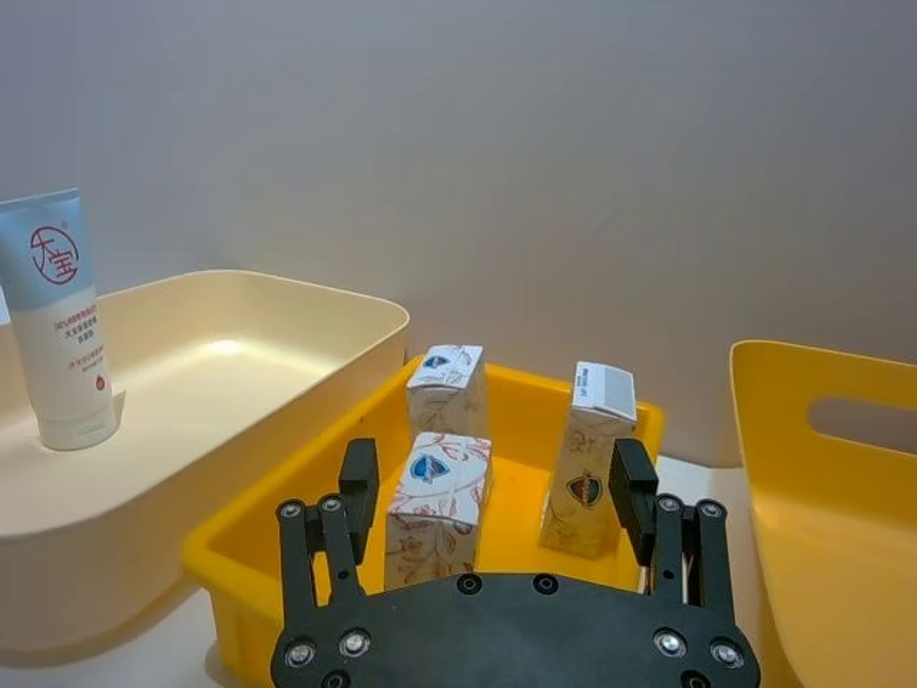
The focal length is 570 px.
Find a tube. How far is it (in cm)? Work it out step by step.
Pixel: (46, 271)
Edge pixels: (33, 197), (75, 449)
Apparent size = √((75 − 33)² + (449 − 197)²) = 255 px
True size ≈ 17.5 cm
Depth = focal length × true size / apparent size = 570 × 17.5 / 255 = 39.1 cm
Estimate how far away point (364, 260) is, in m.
0.509
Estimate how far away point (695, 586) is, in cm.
13.4
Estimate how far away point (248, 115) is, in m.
0.506
